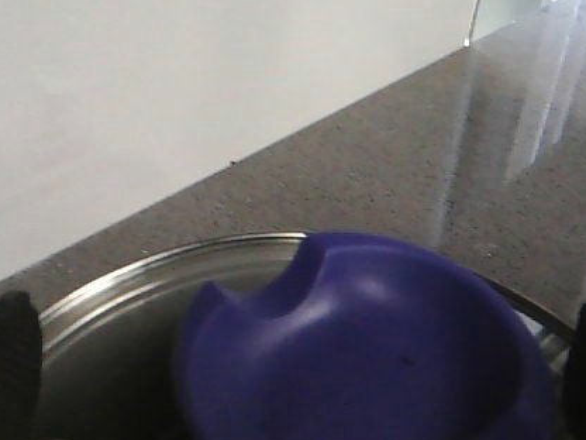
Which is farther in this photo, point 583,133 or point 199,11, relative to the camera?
point 583,133

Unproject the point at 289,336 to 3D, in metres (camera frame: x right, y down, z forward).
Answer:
(-0.001, 0.020, 0.123)

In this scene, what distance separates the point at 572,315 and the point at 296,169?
20.7 centimetres

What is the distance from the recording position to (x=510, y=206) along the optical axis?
0.491 meters

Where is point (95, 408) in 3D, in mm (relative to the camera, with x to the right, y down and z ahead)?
(-50, 47, 183)

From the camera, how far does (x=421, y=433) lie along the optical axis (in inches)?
4.40

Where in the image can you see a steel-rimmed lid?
(128, 306)

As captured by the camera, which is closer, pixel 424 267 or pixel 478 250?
pixel 424 267

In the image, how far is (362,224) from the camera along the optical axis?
46.0 centimetres

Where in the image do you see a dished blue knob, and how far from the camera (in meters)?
[395,349], 0.122 meters

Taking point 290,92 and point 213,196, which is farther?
point 290,92

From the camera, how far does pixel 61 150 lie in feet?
1.255

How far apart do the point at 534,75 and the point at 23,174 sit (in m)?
0.497

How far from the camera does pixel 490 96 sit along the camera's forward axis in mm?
625

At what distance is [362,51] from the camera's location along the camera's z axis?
1.870 feet

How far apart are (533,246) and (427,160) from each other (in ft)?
0.364

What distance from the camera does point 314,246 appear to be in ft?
0.446

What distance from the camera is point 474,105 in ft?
1.993

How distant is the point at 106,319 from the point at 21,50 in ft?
0.658
